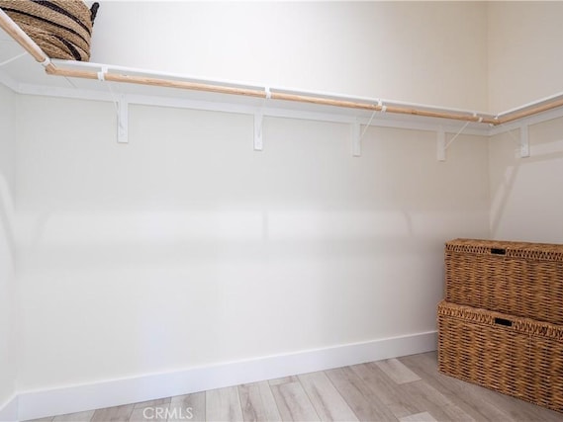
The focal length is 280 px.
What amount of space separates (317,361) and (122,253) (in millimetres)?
1253

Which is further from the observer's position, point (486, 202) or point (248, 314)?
point (486, 202)

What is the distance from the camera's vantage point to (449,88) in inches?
79.3

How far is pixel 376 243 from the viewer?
5.97ft

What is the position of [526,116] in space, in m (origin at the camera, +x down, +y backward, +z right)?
(-0.56, -1.63, 1.44)

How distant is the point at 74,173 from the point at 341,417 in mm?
1715

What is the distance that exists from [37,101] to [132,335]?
1214mm

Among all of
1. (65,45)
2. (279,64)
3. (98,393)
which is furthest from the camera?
(279,64)

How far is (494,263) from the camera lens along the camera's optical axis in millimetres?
1535

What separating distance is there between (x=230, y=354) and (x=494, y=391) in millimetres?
1412

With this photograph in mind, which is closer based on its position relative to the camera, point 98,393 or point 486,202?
point 98,393

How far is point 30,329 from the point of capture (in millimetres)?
1317

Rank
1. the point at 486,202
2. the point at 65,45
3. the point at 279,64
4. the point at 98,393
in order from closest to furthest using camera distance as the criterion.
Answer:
1. the point at 65,45
2. the point at 98,393
3. the point at 279,64
4. the point at 486,202

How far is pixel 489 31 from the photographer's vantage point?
2.08m

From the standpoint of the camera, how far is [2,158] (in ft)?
3.99

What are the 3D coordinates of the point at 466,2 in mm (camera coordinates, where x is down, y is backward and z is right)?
(-1530, -2039, 1358)

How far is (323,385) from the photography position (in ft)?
5.03

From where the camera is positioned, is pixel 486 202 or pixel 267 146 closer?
pixel 267 146

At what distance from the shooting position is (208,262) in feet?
5.04

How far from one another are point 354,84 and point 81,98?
1.54m

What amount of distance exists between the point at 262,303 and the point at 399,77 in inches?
68.5

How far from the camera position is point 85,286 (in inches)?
54.3

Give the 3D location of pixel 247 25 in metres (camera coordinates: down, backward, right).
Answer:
(-1.09, -1.64, -0.20)
